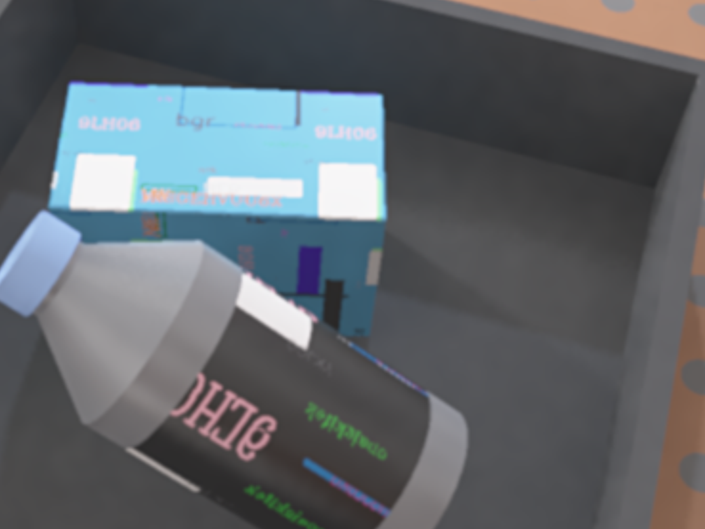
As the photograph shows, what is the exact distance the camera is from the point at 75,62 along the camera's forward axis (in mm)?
627

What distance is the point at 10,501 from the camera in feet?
1.598

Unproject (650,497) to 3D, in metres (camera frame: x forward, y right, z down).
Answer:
(0.426, 0.095, 0.074)

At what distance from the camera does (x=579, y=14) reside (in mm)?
678

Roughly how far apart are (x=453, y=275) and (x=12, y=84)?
208mm

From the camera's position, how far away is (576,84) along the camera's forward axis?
22.37 inches

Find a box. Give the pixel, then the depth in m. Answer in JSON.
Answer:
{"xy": [235, 184], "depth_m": 0.487}

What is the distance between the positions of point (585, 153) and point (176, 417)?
0.919 feet

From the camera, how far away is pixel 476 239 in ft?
1.895

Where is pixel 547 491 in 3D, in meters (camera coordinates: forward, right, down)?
(0.505, 0.074, 0.086)

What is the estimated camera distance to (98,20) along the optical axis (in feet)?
2.030

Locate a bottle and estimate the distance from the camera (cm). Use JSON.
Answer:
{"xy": [241, 396], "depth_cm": 38.7}

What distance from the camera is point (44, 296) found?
0.390 m

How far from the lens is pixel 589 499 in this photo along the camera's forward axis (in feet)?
1.656
